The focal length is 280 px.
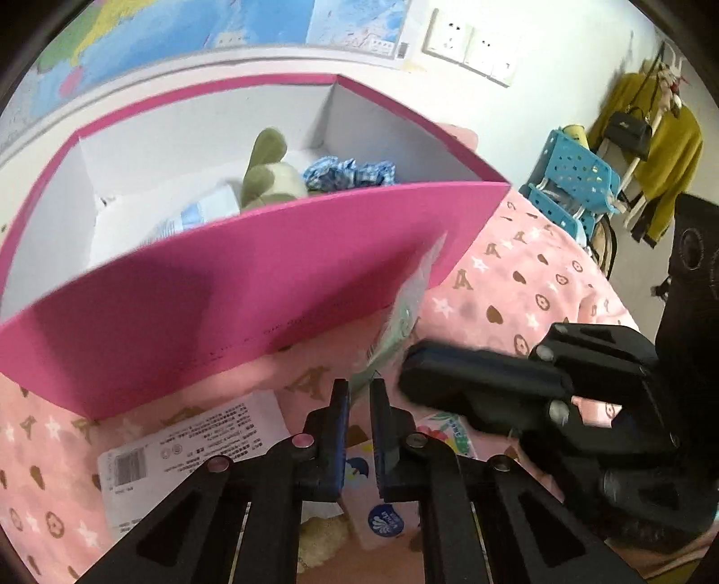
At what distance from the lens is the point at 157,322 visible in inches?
3.27

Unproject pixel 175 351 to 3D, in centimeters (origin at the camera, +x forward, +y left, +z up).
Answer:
(10.3, 8.3, -1.6)

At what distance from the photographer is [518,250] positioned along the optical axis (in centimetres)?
28.4

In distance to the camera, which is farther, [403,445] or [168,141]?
[168,141]

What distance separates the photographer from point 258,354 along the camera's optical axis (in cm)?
15.1

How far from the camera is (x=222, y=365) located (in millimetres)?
138

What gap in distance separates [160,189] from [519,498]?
35.0 cm

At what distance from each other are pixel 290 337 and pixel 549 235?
1.236 ft

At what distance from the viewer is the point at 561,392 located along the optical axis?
0.067 meters

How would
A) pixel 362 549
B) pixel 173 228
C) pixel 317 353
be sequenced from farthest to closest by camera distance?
pixel 317 353, pixel 173 228, pixel 362 549

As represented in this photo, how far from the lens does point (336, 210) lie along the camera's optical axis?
0.091m

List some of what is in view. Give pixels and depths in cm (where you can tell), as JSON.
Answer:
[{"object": "flat white pack", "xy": [193, 445], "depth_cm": 10.7}, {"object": "blue checked cloth", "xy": [351, 173], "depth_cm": 18.6}, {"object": "clear plastic packet", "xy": [405, 306]}, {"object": "green plush", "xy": [270, 175], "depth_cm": 16.1}, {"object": "blue plastic stool", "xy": [575, 175], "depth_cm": 54.5}, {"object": "coat rack", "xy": [662, 103]}]

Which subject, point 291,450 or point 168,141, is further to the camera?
point 168,141

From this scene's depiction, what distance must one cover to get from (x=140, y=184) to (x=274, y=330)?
0.250 meters

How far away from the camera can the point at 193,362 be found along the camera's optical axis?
0.119m

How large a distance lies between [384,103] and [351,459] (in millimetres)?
269

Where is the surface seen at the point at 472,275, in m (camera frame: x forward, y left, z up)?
(0.237, -0.102, 0.037)

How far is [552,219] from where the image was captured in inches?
26.14
